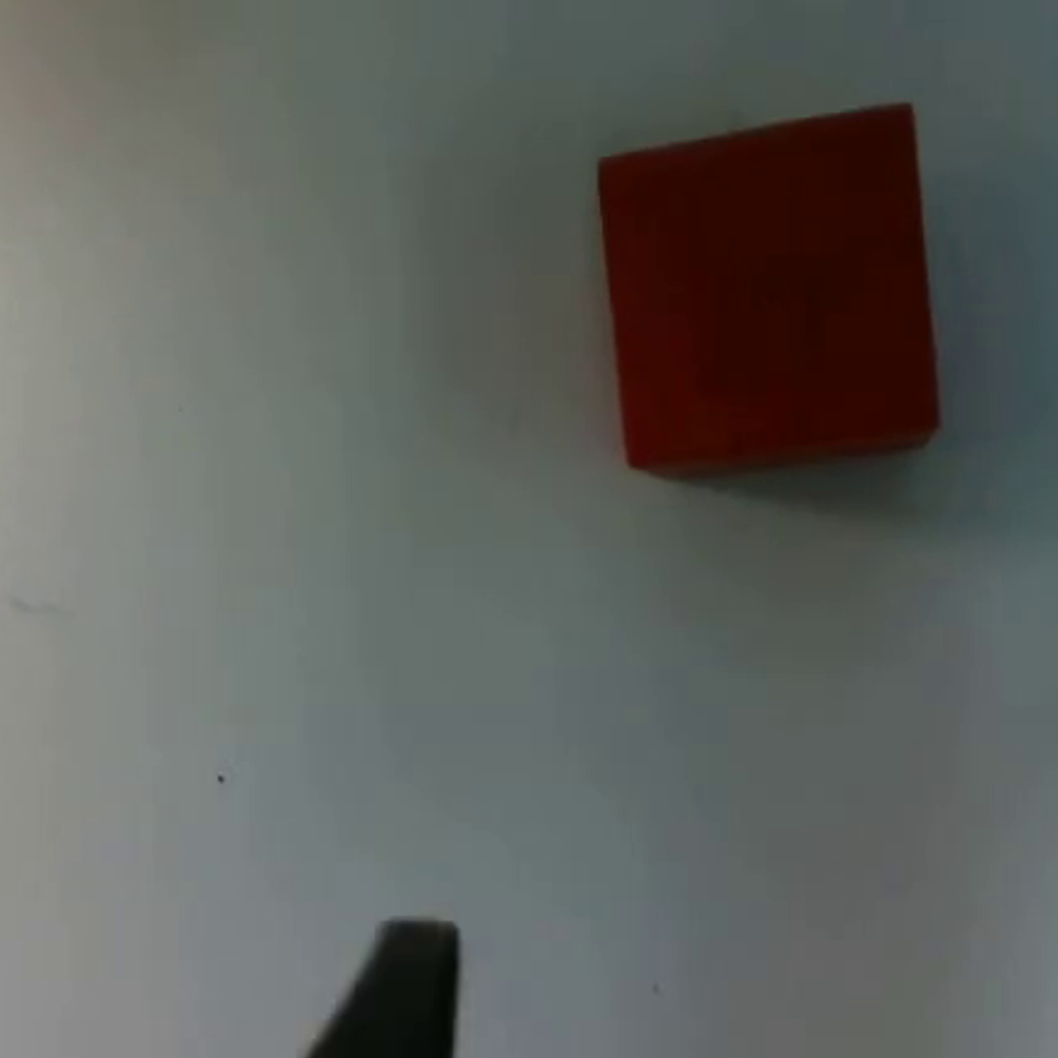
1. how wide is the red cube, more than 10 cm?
No
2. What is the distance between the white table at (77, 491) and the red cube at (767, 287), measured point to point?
Approximately 15.7 cm
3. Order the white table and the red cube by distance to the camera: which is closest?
The red cube
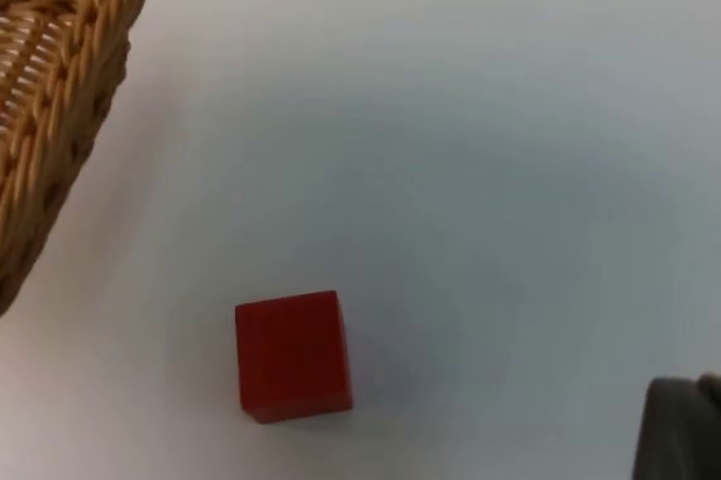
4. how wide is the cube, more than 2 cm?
Yes
